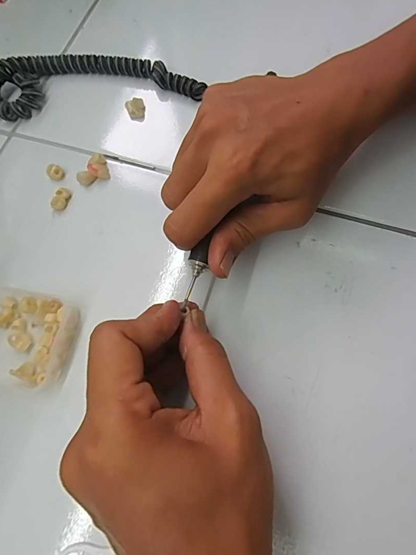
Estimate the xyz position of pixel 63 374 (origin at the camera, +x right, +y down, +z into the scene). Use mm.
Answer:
(-89, 57, 246)

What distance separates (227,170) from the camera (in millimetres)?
183

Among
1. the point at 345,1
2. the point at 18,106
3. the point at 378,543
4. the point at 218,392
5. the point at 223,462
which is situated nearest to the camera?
the point at 223,462

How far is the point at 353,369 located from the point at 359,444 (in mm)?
42

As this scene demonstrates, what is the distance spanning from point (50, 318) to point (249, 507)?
0.160 m

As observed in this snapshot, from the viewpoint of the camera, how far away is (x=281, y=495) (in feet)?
0.702

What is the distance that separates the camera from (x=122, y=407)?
15.8 cm

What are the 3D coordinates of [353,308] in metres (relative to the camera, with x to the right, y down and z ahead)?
(0.100, 0.019, 0.236)

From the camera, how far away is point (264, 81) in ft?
0.706

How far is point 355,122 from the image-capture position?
0.196m

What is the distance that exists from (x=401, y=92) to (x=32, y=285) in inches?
10.86

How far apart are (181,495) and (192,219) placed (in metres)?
0.125

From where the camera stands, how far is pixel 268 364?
23.3 centimetres

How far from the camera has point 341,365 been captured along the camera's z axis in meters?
0.230

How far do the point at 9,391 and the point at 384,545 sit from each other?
0.233m

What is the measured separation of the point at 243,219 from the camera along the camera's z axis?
214 millimetres

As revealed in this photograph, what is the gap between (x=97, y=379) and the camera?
167 mm

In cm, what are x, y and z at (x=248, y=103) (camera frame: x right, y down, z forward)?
(2.4, -10.4, 19.4)

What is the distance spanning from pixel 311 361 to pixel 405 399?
0.200 ft

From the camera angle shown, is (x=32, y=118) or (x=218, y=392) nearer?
(x=218, y=392)

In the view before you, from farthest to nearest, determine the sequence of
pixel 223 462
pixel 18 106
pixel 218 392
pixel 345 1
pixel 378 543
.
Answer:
1. pixel 345 1
2. pixel 18 106
3. pixel 378 543
4. pixel 218 392
5. pixel 223 462

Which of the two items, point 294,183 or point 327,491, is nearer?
point 294,183
